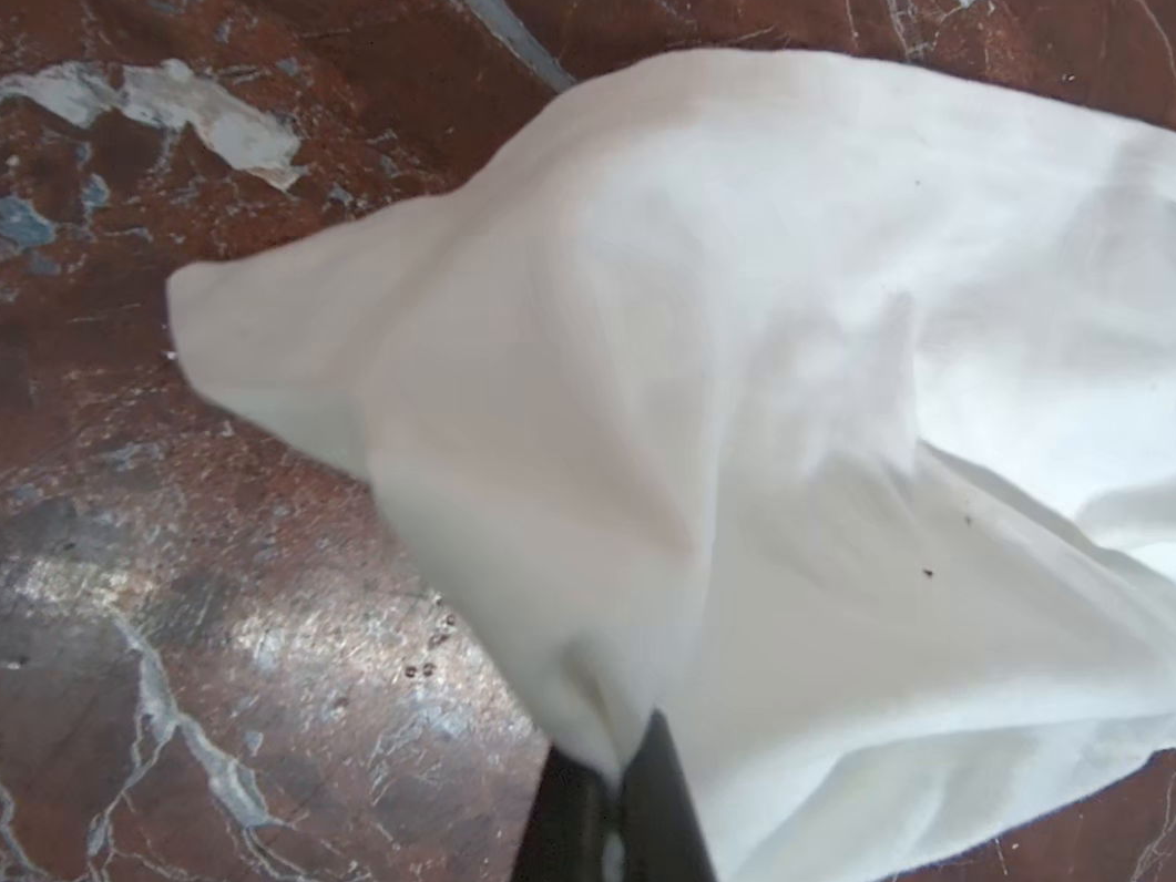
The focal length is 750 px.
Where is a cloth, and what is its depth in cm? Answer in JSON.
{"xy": [886, 419], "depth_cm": 19.1}
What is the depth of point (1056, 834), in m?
0.250
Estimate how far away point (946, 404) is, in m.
0.197
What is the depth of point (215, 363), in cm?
14.4
